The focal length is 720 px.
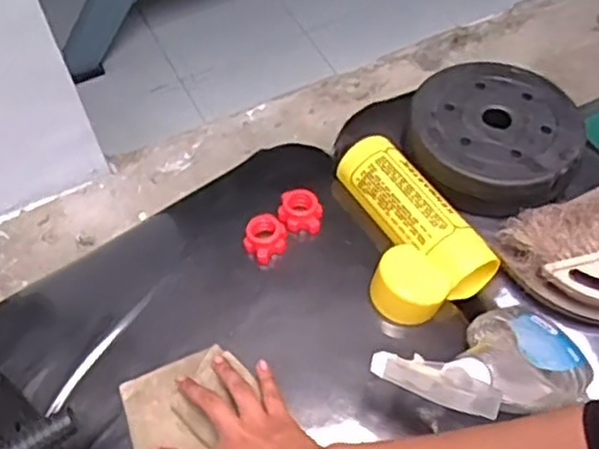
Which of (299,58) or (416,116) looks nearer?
(416,116)

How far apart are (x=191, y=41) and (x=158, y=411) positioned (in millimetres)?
1647

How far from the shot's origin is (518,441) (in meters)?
0.420

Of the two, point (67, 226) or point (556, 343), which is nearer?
point (556, 343)

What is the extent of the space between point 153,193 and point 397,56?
63.3 centimetres

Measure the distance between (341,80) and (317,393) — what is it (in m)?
1.090

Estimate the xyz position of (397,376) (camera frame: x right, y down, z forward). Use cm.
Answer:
(7.0, 10.9, 51.3)

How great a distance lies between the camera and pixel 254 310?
65.3 centimetres

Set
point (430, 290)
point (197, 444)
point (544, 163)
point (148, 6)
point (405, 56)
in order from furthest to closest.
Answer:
1. point (148, 6)
2. point (405, 56)
3. point (544, 163)
4. point (430, 290)
5. point (197, 444)

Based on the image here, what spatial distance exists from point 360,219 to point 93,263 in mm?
290

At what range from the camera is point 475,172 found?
27.40 inches

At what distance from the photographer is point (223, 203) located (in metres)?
0.760

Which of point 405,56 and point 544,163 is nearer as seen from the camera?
point 544,163

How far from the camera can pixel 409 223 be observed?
2.243 feet

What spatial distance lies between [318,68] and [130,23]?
54.7cm

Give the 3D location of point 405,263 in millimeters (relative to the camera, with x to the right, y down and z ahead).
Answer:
(95, 35, 646)

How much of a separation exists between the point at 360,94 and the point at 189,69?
2.218 feet

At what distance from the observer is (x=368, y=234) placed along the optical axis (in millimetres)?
712

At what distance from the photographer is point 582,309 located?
0.662m

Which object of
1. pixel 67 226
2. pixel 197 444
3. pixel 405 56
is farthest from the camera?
pixel 405 56

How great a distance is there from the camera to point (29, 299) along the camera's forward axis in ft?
2.481

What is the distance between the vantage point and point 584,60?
159.7 cm

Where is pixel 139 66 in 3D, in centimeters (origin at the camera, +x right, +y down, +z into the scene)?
(-44.2, -43.9, 197.1)
